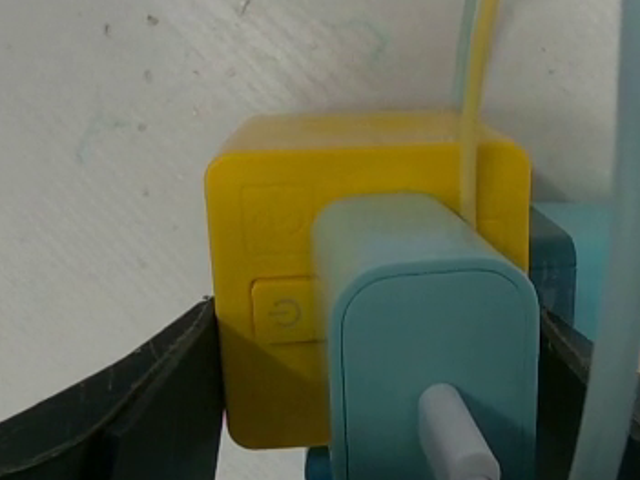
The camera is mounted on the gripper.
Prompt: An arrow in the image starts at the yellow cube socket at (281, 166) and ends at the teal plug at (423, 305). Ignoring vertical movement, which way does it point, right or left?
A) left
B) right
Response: B) right

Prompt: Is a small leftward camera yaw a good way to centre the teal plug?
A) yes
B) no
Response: B) no

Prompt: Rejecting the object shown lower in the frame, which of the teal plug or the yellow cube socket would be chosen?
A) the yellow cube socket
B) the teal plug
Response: A) the yellow cube socket

